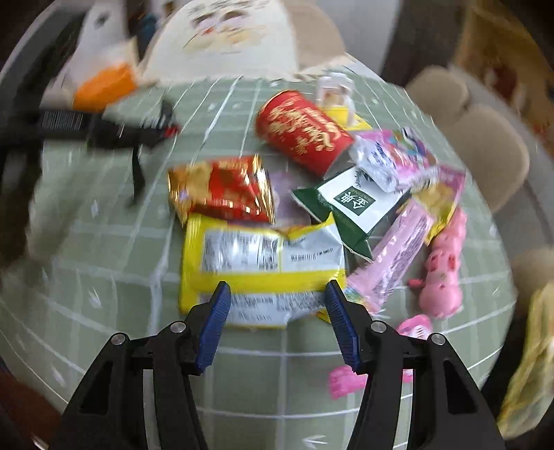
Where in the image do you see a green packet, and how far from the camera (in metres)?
[350,204], 0.156 metres

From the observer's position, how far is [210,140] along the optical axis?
0.228 m

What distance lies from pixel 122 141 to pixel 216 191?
0.092 m

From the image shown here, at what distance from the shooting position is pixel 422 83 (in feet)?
2.553

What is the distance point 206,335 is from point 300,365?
8.2 cm

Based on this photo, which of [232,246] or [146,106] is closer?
[232,246]

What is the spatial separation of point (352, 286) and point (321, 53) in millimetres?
685

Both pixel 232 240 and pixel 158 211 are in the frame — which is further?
pixel 158 211

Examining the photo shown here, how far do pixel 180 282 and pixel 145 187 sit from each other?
0.378 feet

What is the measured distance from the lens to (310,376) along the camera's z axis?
0.394ft

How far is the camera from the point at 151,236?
0.163 meters

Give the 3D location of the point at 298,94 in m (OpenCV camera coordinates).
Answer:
(0.020, -0.135, 0.177)

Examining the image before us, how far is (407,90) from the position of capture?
891 mm

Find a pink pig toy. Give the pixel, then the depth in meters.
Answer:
(443, 270), 0.131 meters

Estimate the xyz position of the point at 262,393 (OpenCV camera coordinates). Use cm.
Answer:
(-1.0, 10.7, 11.3)

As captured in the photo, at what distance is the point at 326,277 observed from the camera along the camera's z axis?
0.408 ft

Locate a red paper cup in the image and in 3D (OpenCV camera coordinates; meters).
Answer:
(305, 132), at (0.024, -0.087, 0.171)

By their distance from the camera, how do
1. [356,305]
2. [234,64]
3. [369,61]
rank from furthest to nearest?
1. [369,61]
2. [234,64]
3. [356,305]

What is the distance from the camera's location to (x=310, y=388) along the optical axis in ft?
0.379

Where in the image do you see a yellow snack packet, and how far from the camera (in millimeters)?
[256,263], 132 millimeters

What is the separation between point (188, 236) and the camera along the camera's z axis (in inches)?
5.85
